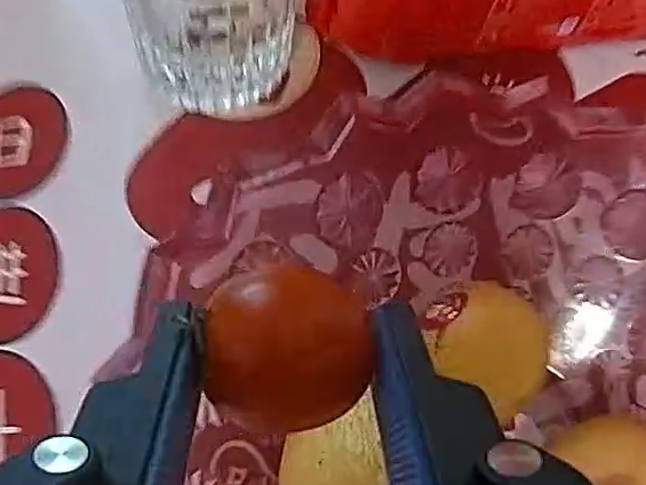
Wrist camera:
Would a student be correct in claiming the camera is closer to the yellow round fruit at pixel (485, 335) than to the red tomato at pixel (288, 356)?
no
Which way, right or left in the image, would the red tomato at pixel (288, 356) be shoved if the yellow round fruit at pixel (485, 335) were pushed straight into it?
left
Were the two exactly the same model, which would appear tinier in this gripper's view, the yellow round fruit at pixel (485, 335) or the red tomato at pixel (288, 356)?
the yellow round fruit
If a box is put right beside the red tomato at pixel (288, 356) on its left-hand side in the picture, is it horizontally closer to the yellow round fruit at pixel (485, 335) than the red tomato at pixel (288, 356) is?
no
